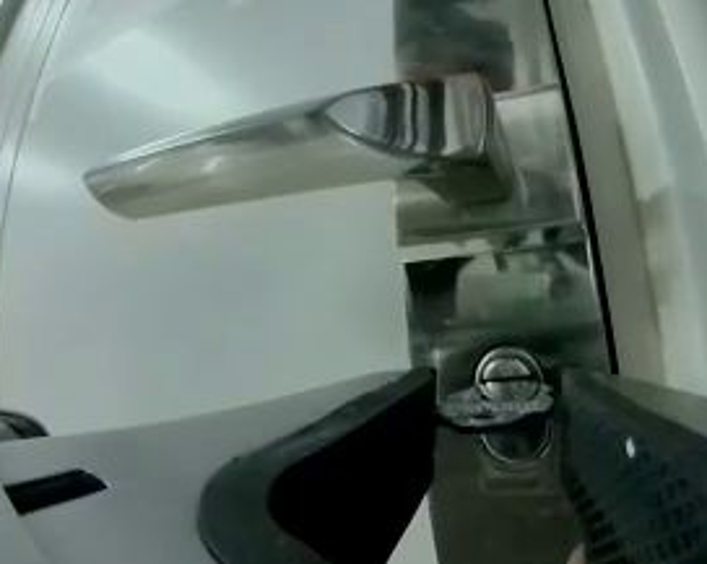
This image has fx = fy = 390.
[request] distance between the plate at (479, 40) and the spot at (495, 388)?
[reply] 4.9 in
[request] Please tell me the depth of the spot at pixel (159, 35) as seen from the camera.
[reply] 9.4 in
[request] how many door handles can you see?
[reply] there's just one door handle.
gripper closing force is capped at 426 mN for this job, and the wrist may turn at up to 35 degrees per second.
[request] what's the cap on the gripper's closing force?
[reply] 426 mN
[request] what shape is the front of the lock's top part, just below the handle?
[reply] it's round, with a slot across it.
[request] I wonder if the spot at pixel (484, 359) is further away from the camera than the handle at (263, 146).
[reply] Yes
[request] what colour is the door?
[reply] white or pale grey
